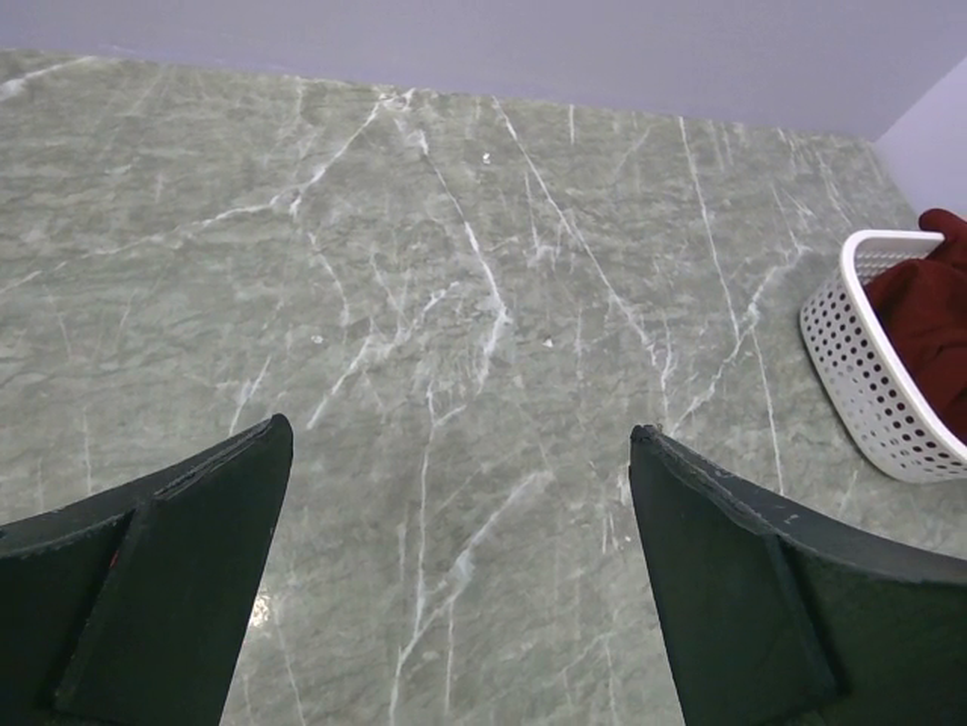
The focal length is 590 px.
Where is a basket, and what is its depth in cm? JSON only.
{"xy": [895, 427], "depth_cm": 47.3}
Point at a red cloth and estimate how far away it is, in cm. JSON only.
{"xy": [917, 298], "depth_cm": 52.5}
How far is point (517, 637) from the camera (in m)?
0.357
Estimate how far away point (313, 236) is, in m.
0.449
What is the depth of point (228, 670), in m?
0.115
